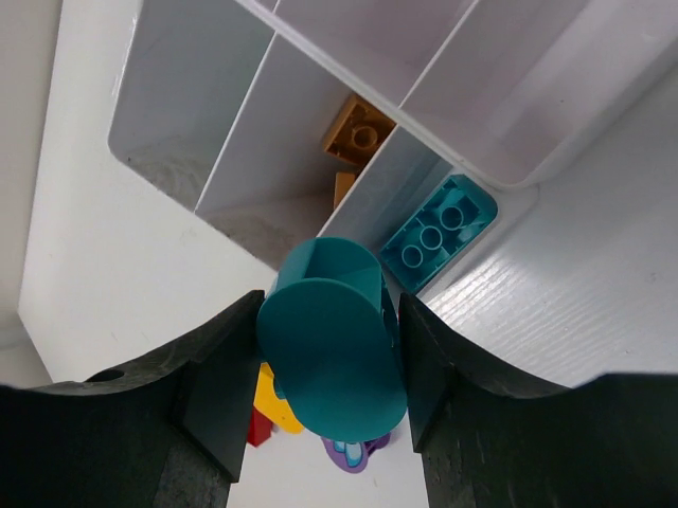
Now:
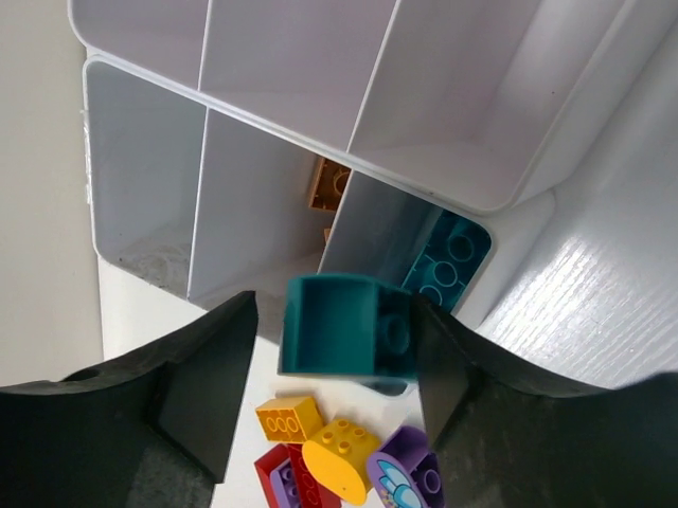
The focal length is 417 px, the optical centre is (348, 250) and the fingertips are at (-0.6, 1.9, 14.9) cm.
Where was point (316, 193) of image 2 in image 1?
[335, 139]
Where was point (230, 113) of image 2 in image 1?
[298, 44]
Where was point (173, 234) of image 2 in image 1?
[181, 146]
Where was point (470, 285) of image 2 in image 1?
[461, 253]
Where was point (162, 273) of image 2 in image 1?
[170, 182]
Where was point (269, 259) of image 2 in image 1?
[271, 193]
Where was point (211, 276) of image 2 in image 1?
[219, 197]
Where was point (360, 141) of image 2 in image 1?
[413, 101]
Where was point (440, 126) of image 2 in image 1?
[467, 106]
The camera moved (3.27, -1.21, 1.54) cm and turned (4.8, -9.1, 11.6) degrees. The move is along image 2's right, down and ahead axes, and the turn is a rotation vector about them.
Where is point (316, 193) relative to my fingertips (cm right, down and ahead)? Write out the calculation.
Match in image 1: (335, 139)
Lens distortion: small
Without the rotation = (335, 139) rotated by (-4.8, 9.1, -11.6) degrees = (382, 173)
Parallax in x = 382 - 316 = 66 px
Pixels from centre = 382 - 348 = 34 px
Depth = (focal length * move right - pixels from centre * move ahead) / parallax = (417 * 3.27 - 34 * 1.54) / 66 = (1363.59 - 52.36) / 66 = 1311.23 / 66 = 19.9 cm
Right of the camera = (x - centre x) * depth / focal length = (316 - 348) * 19.9 / 417 = -1.5 cm
Down from the camera = (y - centre y) * depth / focal length = (193 - 250) * 19.9 / 417 = -2.7 cm
Offset = (right, down, depth) - fingertips = (-1.5, -2.7, 19.9) - (-0.6, 1.9, 14.9) = (-0.9, -4.6, 5.0) cm
Would the fingertips close on that exact spot? no
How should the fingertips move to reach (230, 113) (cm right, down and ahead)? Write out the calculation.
Match in image 1: (298, 44)
Lens distortion: small
Without the rotation = (298, 44) rotated by (-4.8, 9.1, -11.6) degrees = (330, 95)
Parallax in x = 330 - 230 = 100 px
Pixels from centre = 330 - 348 = -18 px
Depth = (focal length * move right - pixels from centre * move ahead) / parallax = (417 * 3.27 - (-18) * 1.54) / 100 = (1363.59 - (-27.72)) / 100 = 1391.31 / 100 = 13.9 cm
Right of the camera = (x - centre x) * depth / focal length = (230 - 348) * 13.9 / 417 = -3.9 cm
Down from the camera = (y - centre y) * depth / focal length = (113 - 250) * 13.9 / 417 = -4.6 cm
Offset = (right, down, depth) - fingertips = (-3.9, -4.6, 13.9) - (-0.6, 1.9, 14.9) = (-3.3, -6.5, -1.0) cm
Would the fingertips close on that exact spot? no
